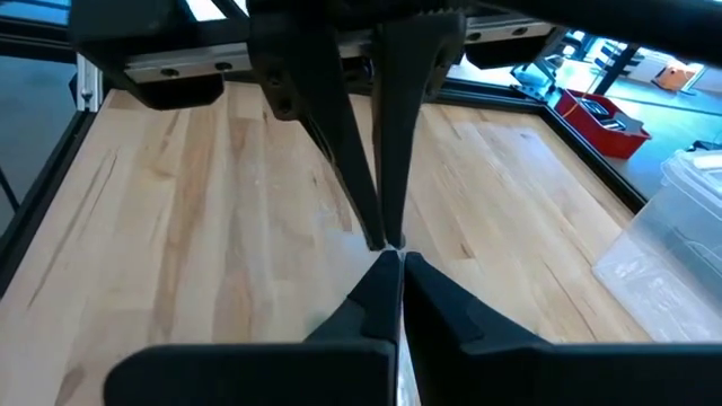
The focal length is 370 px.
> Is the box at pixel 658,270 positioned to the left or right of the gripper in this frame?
With respect to the fingers, the box at pixel 658,270 is located on the right.
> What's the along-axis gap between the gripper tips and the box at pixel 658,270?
The approach depth from the fingertips to the box at pixel 658,270 is about 8.9 in.
